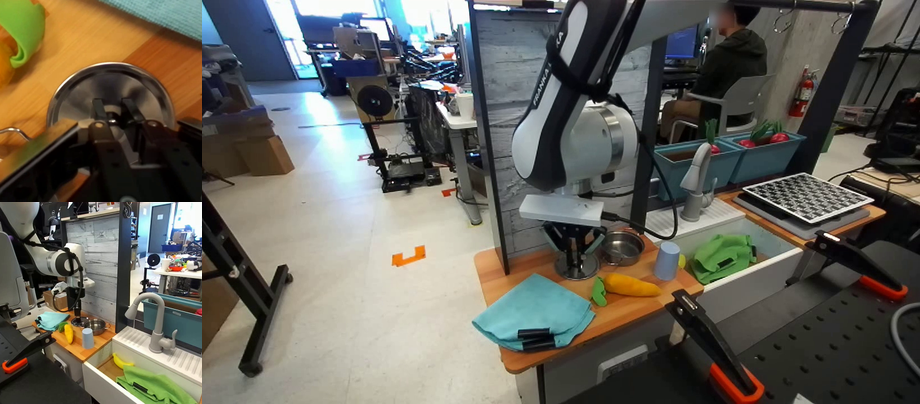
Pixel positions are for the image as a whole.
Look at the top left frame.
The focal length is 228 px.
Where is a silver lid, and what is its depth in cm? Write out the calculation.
Location: (72, 106)
Edges: (54, 93), (168, 95)
Size in the image = √((168 − 54)² + (95 − 93)²) = 114 px
Actual size ≈ 8.6 cm
Distance = focal length × actual size ÷ size in the image = 228 × 8.6 ÷ 114 = 17.2 cm
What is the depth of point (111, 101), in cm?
17.6
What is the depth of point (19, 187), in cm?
8.9
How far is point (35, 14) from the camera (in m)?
0.149
